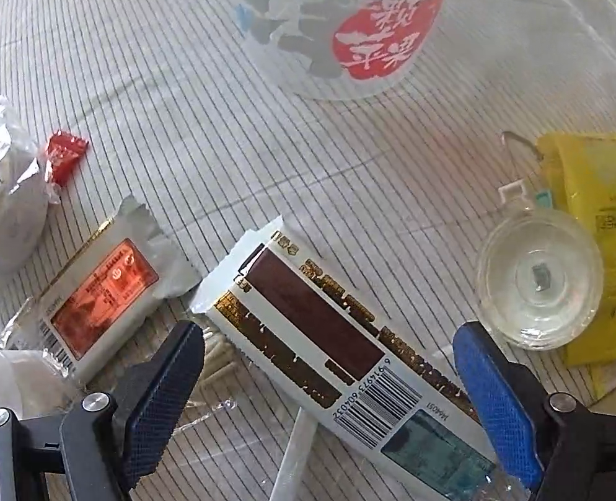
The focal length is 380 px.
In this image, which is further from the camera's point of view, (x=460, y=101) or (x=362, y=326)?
(x=460, y=101)

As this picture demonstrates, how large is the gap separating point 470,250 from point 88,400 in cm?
13.5

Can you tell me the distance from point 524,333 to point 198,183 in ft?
0.441

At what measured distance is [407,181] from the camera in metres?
0.144

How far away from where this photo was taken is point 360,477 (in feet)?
0.383

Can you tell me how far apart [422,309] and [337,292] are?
34 millimetres

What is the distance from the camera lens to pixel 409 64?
14.6cm

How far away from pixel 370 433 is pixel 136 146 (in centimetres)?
14.3

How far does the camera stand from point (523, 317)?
0.119 metres

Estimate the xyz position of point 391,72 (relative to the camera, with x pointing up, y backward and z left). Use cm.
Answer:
(7.1, -14.0, -3.3)

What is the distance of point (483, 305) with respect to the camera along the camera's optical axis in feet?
0.427

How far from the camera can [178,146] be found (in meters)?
0.148

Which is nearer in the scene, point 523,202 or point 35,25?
point 523,202

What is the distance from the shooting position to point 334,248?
138mm

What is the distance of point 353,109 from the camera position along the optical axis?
0.153m

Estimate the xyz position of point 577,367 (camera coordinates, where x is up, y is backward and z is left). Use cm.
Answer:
(-5.1, -12.3, -10.9)

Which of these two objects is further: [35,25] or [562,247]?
[35,25]

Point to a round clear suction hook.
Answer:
[540,282]
